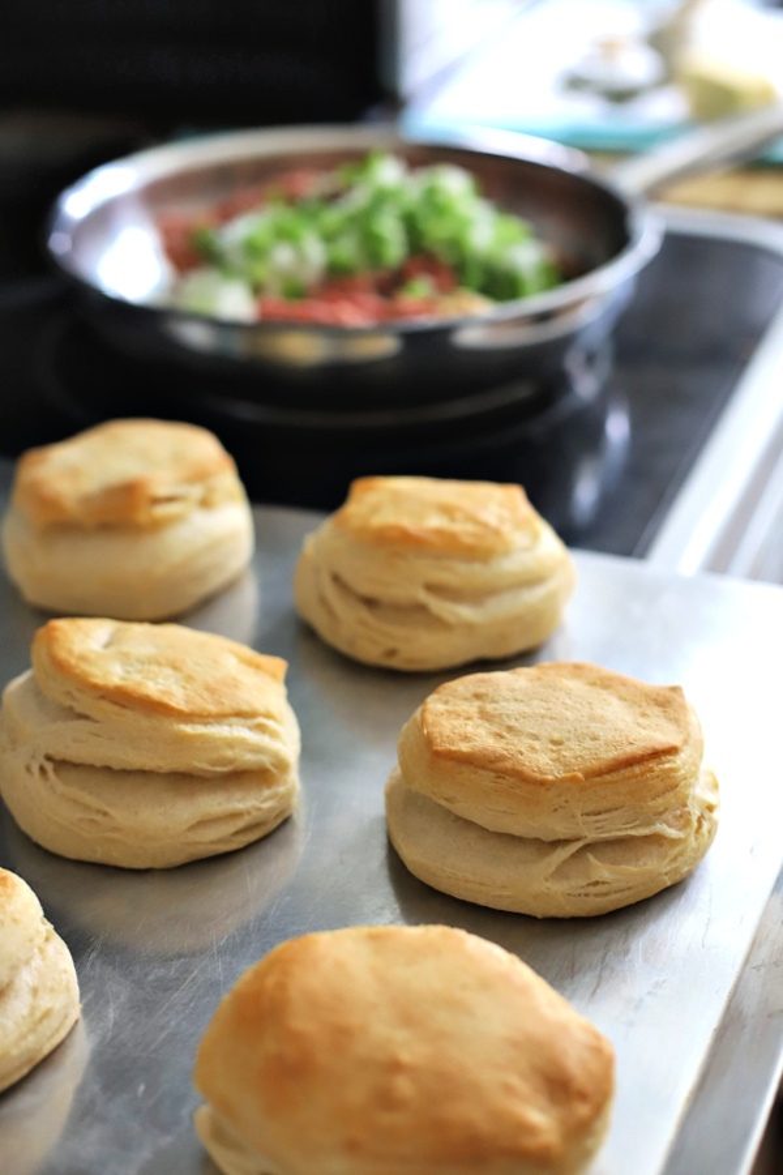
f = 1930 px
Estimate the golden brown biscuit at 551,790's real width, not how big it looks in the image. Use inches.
2.9 in

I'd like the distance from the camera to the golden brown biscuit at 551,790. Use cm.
41.8 cm

